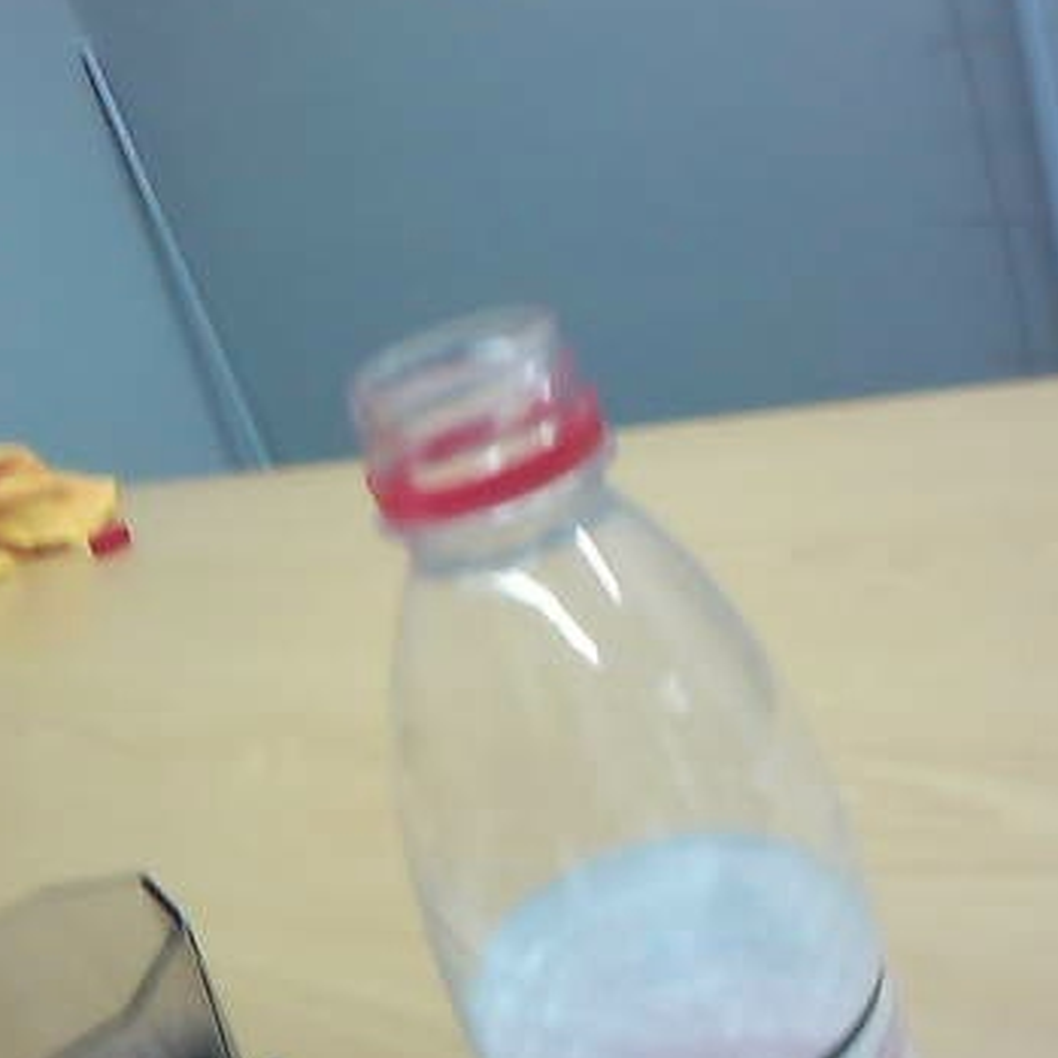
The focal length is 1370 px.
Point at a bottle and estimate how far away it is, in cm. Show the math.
Position in the image: (647, 917)
Endpoints: (426, 908), (833, 785)
Size in the image = sqrt((833 - 426)^2 + (908 - 785)^2) = 425 px
True size ≈ 6.0 cm
Distance from the camera = focal length * true size / size in the image = 1370 * 6.0 / 425 = 19.3 cm
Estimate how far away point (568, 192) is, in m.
2.162
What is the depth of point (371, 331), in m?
2.545
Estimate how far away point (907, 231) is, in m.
1.896
